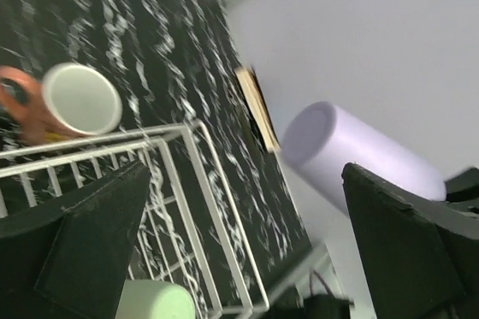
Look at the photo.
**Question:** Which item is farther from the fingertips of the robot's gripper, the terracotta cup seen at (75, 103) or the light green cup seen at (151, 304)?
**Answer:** terracotta cup

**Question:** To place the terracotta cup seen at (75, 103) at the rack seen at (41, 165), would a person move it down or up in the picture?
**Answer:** down

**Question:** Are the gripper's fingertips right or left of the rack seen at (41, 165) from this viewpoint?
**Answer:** right

